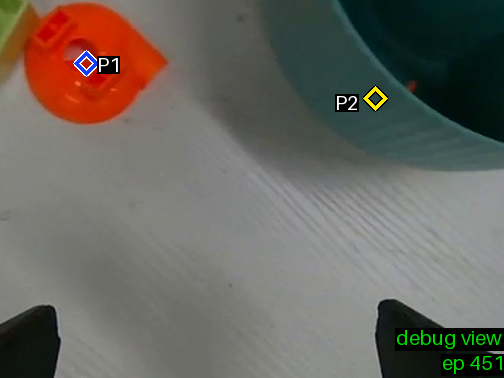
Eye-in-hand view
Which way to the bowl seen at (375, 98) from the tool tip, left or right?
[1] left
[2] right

2

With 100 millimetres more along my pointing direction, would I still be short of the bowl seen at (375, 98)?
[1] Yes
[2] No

2

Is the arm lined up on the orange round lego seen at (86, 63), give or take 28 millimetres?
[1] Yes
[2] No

2

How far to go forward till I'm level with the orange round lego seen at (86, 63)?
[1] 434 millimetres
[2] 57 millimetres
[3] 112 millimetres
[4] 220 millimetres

3

